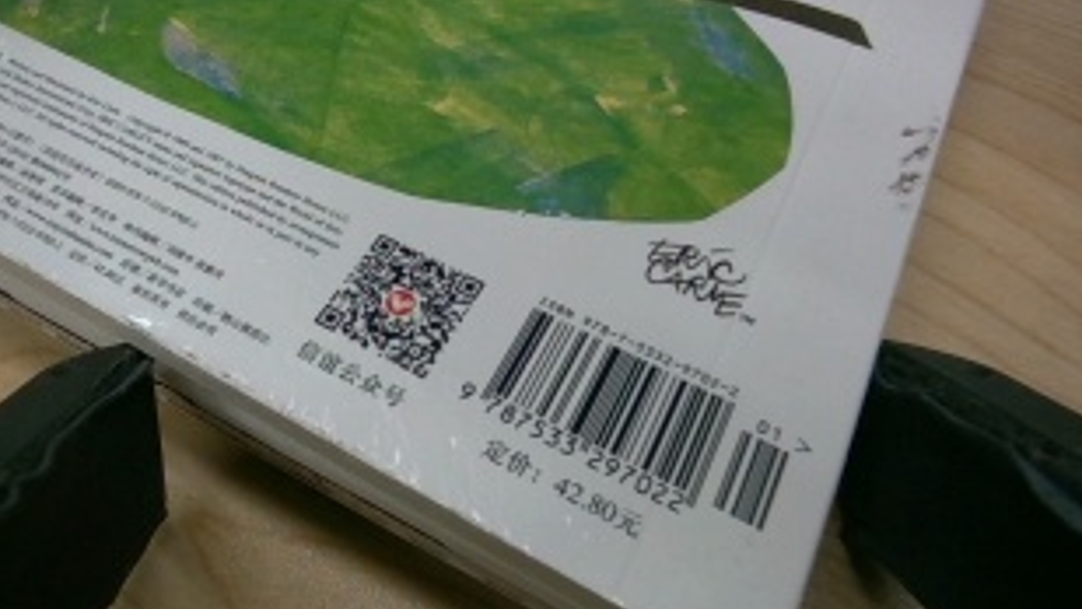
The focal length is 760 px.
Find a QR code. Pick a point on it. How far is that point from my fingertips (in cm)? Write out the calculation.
Where the fingertips would meet: at (491, 366), depth ≈ 11.2 cm
QR code: at (400, 302), depth ≈ 8.2 cm
Forward = object depth - fingertip depth = 8.2 - 11.2 = -3.0 cm
Right of the fingertips ≈ -1.2 cm
Down from the fingertips ≈ -0.9 cm
Distance = √(forward² + right² + down²) = √((-3.0)² + (-1.2)² + (-0.9)²) = 3.4 cm
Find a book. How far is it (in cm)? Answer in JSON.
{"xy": [467, 166], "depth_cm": 9.1}
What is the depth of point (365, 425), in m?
0.08
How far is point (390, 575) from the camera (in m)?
0.10
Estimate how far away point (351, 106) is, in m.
0.10
